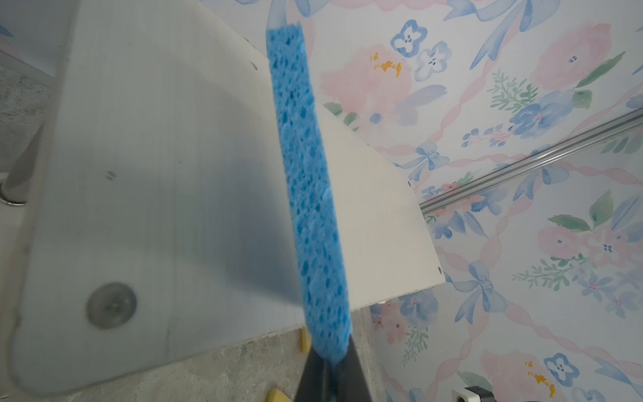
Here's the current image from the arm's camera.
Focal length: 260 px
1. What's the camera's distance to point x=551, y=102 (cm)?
Around 60.4 centimeters
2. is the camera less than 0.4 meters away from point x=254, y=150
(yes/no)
Yes
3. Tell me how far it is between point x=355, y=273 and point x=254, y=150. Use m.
Around 0.120 meters
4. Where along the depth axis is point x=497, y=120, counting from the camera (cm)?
Around 63.4 centimeters
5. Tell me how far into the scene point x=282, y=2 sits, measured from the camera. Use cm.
Around 37.8 centimeters
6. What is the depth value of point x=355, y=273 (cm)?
Around 21.2 centimeters
